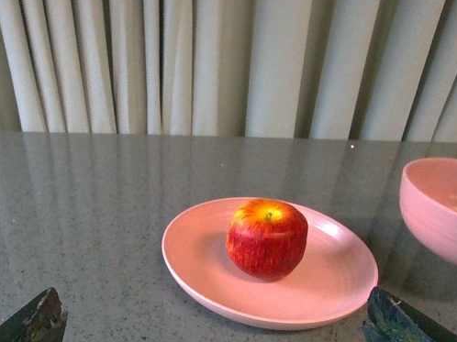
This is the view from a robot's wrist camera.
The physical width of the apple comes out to 6.7 cm.
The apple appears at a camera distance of 30.2 cm.
